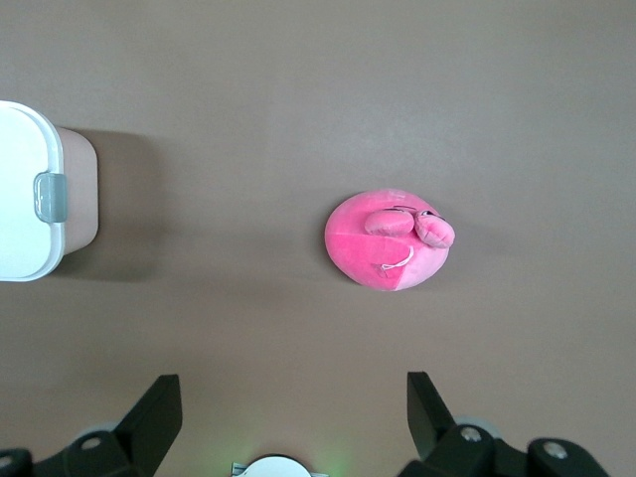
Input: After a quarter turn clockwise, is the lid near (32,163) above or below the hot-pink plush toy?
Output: above
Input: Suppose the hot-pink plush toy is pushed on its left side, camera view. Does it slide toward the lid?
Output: no
